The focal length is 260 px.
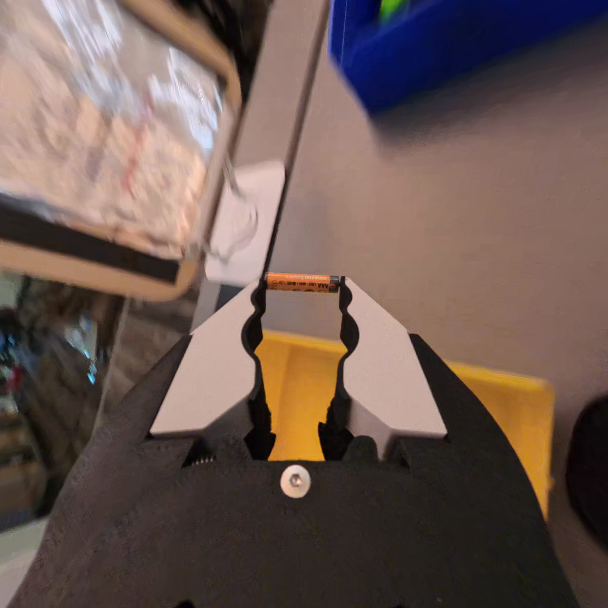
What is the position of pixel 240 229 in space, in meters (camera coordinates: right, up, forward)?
(-0.121, 0.142, 0.482)

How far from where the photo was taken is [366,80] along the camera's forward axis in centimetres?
32.2

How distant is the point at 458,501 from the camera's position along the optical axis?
0.050 metres

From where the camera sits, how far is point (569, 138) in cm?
24.7

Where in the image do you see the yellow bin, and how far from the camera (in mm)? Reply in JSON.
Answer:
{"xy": [507, 411], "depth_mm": 235}

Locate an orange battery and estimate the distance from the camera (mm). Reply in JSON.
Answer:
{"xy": [301, 282], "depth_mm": 147}

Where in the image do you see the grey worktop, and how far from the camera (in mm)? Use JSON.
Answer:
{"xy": [427, 247], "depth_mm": 302}

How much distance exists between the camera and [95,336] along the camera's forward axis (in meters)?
2.399

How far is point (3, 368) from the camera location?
4221 mm

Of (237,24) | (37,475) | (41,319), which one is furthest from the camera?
(41,319)

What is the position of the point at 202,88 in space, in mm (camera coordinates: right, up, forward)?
(-130, 275, 326)

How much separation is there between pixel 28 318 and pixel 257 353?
5.561 metres

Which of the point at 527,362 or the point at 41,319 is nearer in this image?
the point at 527,362

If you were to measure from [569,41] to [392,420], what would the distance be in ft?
1.415

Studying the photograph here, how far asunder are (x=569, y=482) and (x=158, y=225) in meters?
0.471

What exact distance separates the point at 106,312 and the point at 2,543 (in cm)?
196.6

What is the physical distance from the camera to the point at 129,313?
2339 mm

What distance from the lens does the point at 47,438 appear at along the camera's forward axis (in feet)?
9.775

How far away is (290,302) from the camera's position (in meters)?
0.402

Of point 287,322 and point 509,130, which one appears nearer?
point 509,130
